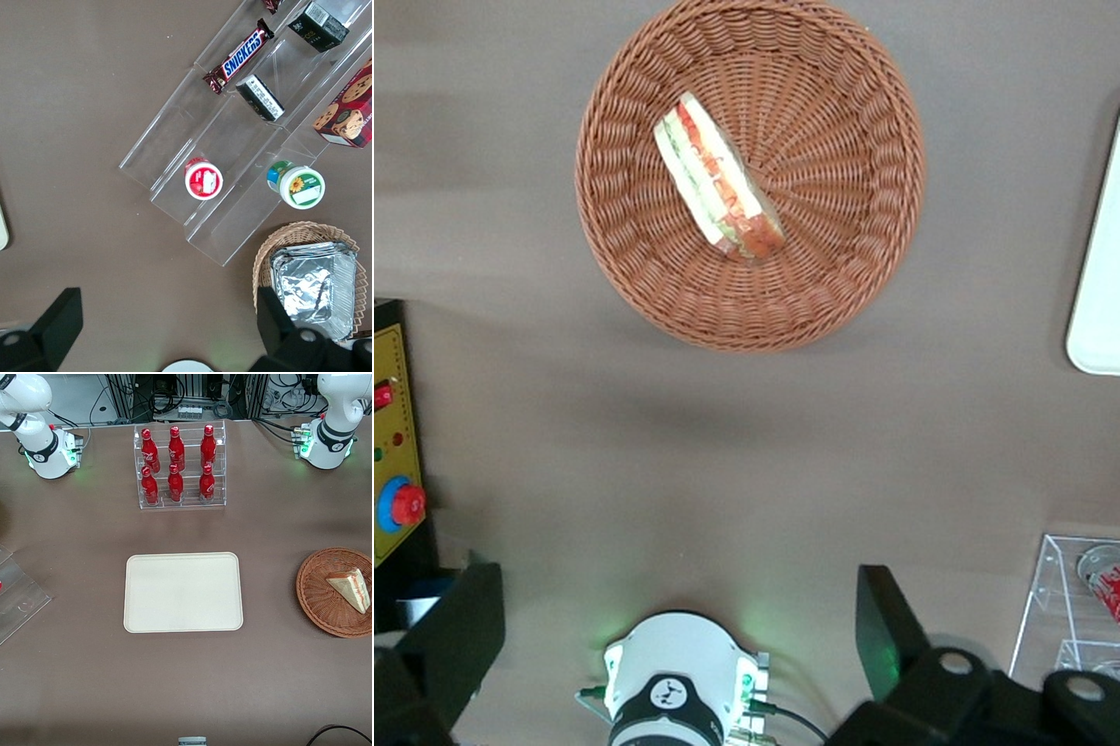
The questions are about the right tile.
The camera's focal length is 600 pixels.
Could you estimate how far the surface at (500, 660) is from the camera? 76.2 centimeters
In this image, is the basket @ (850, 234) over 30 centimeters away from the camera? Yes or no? yes
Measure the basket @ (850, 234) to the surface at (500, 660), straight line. 68.0 centimeters
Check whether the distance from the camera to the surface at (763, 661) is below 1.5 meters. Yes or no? yes
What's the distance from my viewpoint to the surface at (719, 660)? 67.0 centimeters
